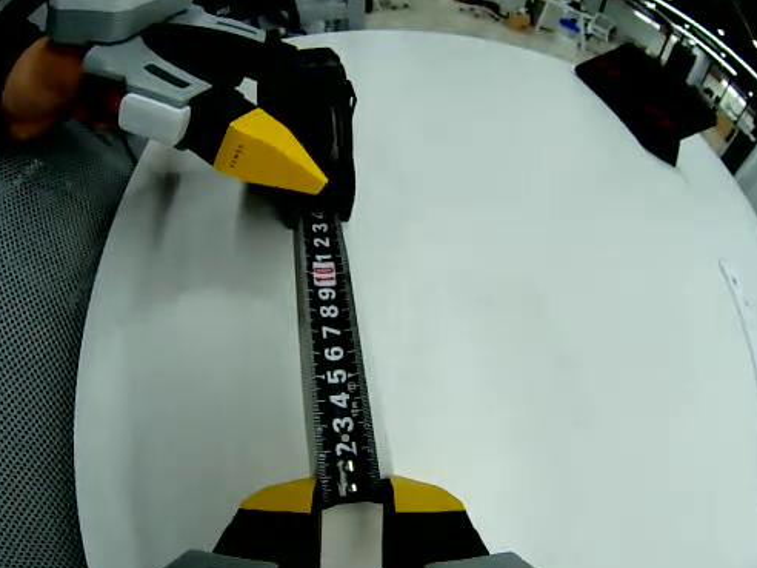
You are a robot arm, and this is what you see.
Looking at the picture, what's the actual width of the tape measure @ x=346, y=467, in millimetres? 22 mm
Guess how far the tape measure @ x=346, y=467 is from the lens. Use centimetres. 10.7 cm
